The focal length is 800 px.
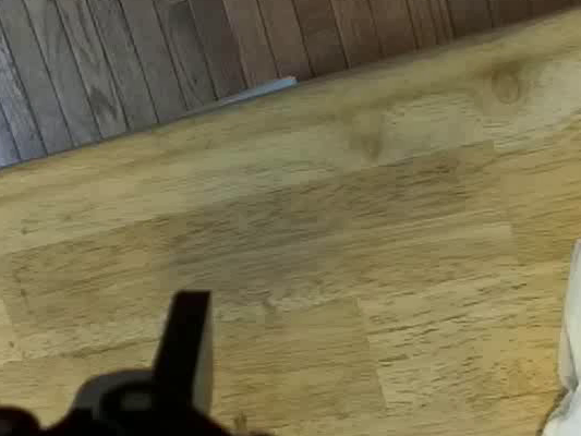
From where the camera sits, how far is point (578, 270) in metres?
0.384

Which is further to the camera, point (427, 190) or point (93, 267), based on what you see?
point (93, 267)

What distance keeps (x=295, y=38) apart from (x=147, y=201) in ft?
3.155

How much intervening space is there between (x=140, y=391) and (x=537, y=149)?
0.960 ft

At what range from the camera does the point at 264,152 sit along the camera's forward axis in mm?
386

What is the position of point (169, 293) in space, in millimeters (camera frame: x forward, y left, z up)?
(424, 65, -40)

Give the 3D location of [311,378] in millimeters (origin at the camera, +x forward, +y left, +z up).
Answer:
(435, -11, -87)

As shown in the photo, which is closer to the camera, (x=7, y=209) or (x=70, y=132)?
(x=7, y=209)

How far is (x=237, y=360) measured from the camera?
0.440 m

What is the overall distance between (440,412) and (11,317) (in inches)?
9.43

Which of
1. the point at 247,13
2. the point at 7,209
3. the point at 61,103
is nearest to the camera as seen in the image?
the point at 7,209

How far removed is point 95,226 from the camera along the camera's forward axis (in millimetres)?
414

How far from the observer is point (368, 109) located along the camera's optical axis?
37.2 centimetres

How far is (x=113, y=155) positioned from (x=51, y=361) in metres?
0.130

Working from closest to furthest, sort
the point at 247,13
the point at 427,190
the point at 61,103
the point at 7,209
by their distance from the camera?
the point at 427,190, the point at 7,209, the point at 247,13, the point at 61,103

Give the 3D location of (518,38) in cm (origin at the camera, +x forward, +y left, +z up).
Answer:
(35.4, -10.0, 7.9)

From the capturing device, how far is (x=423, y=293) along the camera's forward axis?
40.5cm

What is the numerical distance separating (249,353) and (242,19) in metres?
0.978

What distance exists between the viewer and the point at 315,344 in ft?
1.403

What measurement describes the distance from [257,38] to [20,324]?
0.963 meters

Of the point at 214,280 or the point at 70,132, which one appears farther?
the point at 70,132

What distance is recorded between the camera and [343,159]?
383 mm

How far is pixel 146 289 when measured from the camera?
0.425 m
